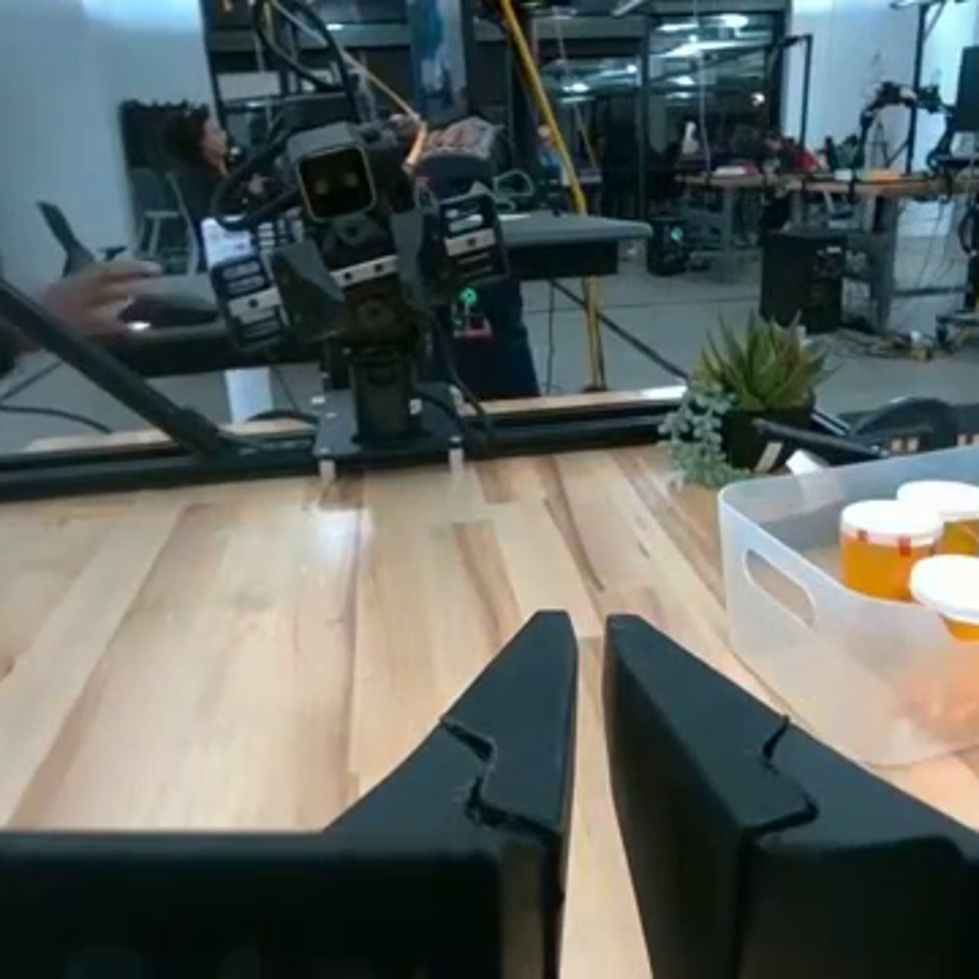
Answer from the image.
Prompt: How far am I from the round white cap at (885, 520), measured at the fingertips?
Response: 14.0 inches

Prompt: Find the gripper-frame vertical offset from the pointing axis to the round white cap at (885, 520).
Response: 4.2 inches down

